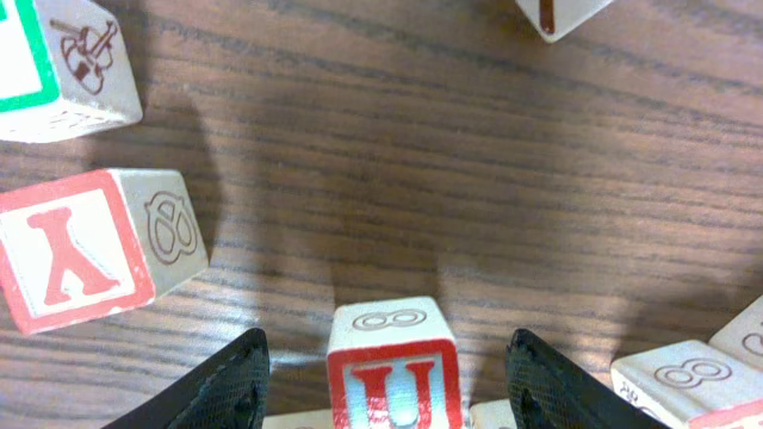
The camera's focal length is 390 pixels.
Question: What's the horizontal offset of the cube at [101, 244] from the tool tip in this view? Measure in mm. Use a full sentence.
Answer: I need to move sideways to line up with the cube at [101, 244], and the move is 59 mm left.

